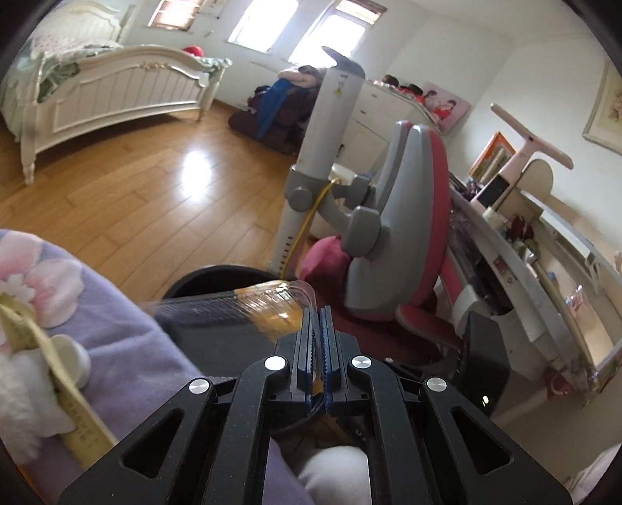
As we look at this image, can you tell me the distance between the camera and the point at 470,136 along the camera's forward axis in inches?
63.46

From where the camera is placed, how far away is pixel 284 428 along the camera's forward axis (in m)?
0.24

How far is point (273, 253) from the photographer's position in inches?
24.80

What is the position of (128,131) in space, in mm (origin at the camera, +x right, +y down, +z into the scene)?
(-1412, -982, 1237)

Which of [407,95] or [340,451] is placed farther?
[407,95]

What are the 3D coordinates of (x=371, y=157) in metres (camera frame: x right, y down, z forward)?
(0.505, -0.865, 1.880)

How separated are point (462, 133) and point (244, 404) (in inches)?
97.93

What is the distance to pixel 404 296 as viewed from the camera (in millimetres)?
385

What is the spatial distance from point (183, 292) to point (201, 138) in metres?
1.94

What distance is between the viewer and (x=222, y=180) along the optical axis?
1.42 metres

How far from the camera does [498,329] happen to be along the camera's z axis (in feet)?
0.39

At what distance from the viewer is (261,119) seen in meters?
2.07

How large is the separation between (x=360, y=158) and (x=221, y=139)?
1.28 metres

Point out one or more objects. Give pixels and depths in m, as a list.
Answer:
- wooden plank floor [148,186]: 1.018 m

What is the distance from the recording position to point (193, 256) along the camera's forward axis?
2.963ft

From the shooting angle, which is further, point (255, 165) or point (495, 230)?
point (255, 165)

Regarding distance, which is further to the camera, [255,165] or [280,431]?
[255,165]

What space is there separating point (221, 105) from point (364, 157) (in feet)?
7.36
